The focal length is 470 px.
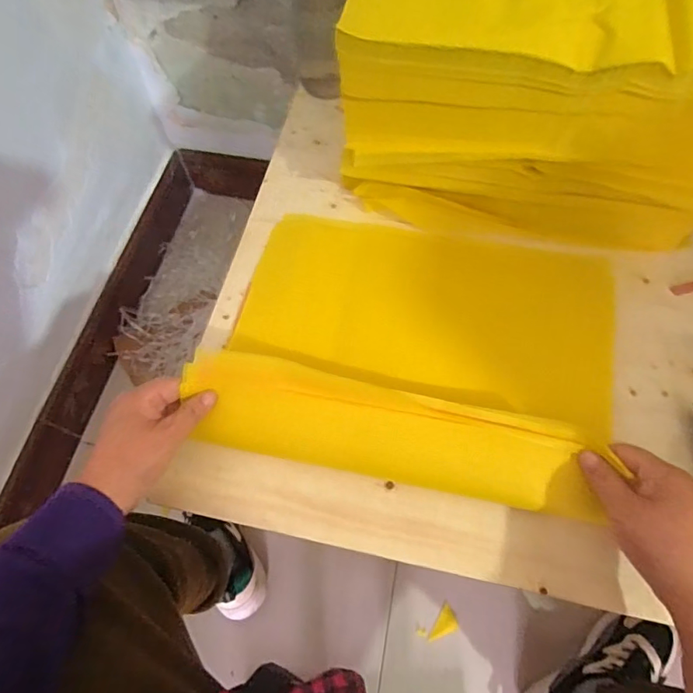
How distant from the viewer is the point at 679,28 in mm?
344

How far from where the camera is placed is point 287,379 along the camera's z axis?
0.40 metres

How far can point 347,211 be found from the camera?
54.2 centimetres

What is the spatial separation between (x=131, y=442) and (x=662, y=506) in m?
0.38

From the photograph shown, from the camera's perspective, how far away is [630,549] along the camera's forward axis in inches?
12.28

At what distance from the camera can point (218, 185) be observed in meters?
1.09

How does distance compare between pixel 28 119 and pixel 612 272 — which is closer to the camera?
pixel 612 272

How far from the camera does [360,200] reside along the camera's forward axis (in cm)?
53.5

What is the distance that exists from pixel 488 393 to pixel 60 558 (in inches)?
13.94

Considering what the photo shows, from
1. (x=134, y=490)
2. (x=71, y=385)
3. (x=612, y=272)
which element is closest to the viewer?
(x=134, y=490)

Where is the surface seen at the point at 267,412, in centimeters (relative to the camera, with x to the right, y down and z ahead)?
(-6.7, 5.7, 40.1)

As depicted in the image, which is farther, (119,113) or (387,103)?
(119,113)

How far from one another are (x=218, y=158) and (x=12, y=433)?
2.269ft

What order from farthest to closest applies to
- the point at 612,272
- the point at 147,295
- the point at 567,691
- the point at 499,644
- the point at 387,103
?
1. the point at 147,295
2. the point at 499,644
3. the point at 567,691
4. the point at 612,272
5. the point at 387,103

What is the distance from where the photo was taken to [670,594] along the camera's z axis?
291 millimetres

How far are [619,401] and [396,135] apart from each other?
1.054 feet

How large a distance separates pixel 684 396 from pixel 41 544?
0.53 metres

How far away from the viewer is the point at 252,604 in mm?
712

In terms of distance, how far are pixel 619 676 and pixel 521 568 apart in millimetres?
391

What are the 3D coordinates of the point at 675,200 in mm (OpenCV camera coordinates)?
(313, -139, 448)

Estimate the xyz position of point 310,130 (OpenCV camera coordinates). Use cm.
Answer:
(-4.7, -28.0, 61.0)

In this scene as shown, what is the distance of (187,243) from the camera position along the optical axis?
103.5 cm

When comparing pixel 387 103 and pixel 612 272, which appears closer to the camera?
pixel 387 103
